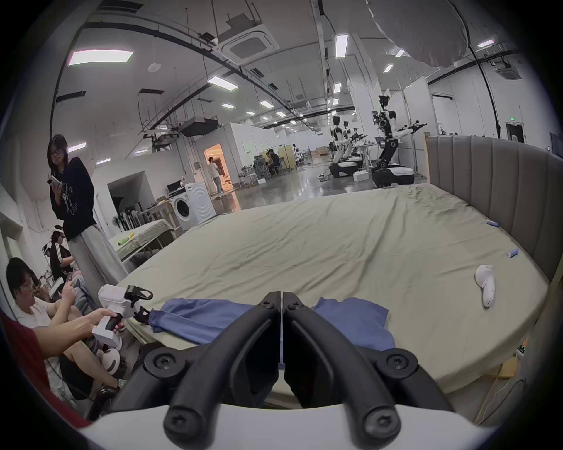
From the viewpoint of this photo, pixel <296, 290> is 16.7 in away.
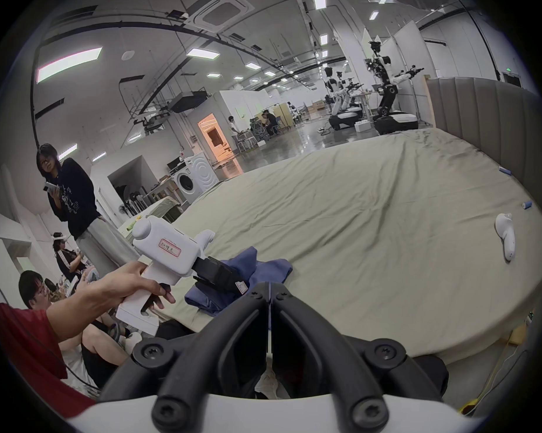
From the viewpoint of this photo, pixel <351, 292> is 10.3 in away.
